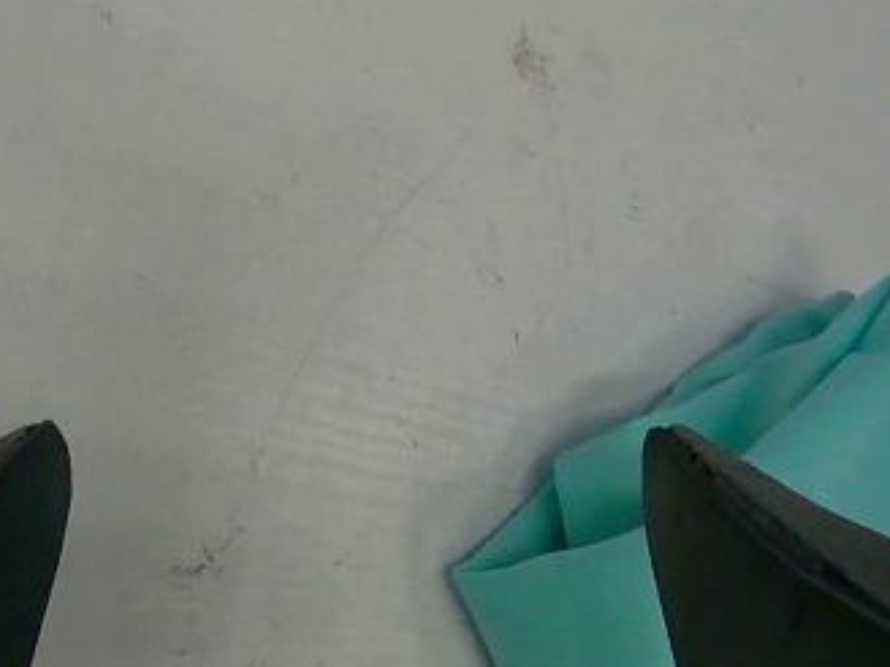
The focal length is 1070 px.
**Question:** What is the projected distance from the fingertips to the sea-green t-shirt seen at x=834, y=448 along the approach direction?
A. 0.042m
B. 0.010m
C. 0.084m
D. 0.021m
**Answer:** C. 0.084m

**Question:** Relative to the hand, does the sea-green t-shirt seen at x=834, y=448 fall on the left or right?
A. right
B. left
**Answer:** A. right

